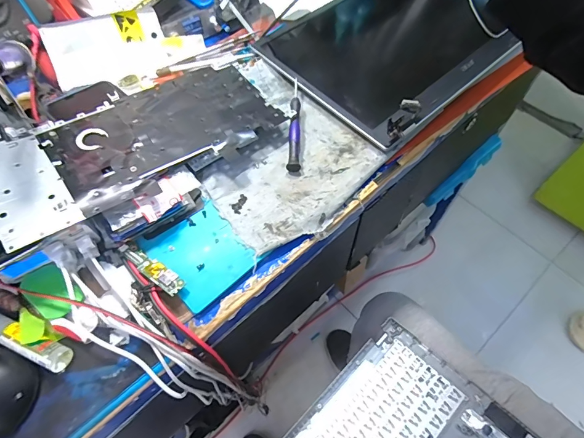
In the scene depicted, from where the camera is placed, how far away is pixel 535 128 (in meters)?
1.169

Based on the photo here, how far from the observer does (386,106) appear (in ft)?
3.436

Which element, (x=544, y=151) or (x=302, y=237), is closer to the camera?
(x=302, y=237)

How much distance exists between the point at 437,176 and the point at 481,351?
0.776m

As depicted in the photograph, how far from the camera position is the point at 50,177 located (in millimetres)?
340

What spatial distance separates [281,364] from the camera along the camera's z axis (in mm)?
1068

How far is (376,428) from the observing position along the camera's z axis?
454 millimetres

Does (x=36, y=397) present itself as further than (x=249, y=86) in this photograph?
No

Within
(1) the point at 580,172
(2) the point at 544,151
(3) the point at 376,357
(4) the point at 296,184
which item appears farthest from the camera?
(2) the point at 544,151

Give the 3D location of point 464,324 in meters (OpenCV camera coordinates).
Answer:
(0.554, 0.339, 1.176)

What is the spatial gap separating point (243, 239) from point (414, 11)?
754 mm

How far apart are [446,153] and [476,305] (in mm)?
758

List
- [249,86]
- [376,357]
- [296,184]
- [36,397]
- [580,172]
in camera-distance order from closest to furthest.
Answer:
[36,397], [296,184], [249,86], [376,357], [580,172]

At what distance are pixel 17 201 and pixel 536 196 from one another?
140.1cm

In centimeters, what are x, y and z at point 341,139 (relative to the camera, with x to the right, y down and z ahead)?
(5.8, -9.2, 42.8)

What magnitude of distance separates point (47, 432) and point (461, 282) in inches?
47.54

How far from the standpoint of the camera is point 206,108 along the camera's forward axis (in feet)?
1.359

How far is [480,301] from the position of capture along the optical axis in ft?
3.963

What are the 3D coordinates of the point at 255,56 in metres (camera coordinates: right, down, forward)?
(-0.047, -0.214, 0.483)

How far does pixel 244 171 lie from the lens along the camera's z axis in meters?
0.411

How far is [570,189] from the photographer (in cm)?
110.1

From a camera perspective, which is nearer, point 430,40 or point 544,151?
point 430,40

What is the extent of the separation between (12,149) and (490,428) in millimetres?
605
